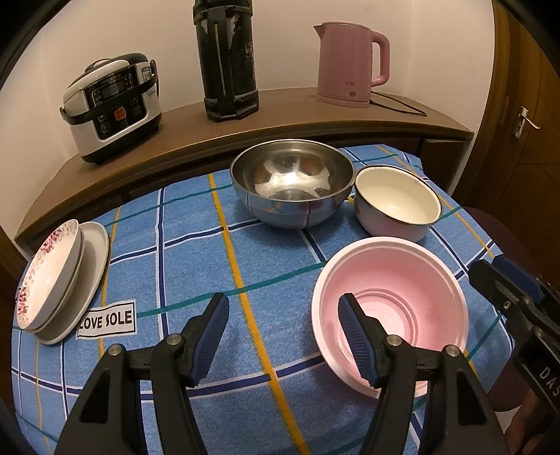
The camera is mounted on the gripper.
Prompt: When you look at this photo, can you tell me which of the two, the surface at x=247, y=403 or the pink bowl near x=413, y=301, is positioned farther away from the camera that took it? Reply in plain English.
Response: It's the pink bowl near x=413, y=301.

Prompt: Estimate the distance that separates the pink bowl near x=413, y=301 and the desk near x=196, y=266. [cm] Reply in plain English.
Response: Estimated: 20.6 cm.

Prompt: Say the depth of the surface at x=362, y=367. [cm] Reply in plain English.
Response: The depth is 7.7 cm.

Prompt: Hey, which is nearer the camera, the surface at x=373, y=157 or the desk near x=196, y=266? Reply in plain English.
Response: The desk near x=196, y=266 is nearer.

